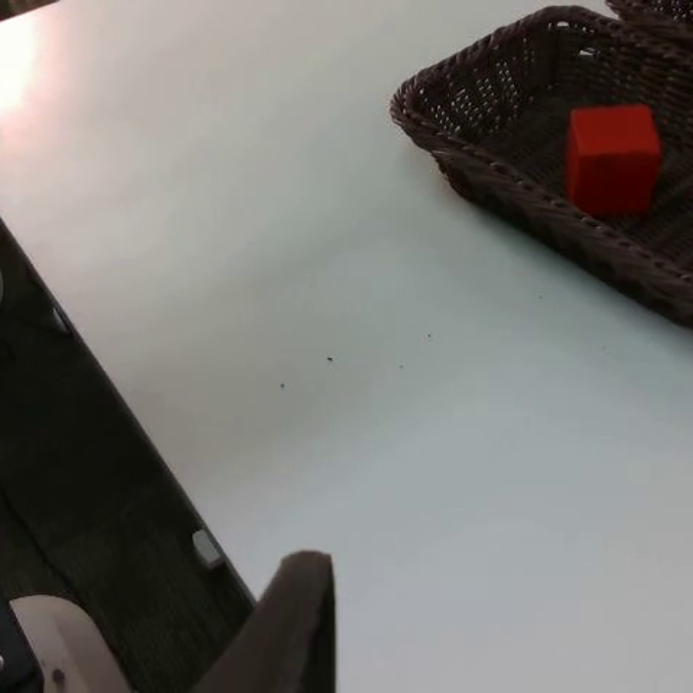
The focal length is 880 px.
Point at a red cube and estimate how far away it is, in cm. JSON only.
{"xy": [614, 145], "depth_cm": 54.7}
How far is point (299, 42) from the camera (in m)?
0.792
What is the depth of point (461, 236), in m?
0.600
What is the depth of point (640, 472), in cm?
46.2
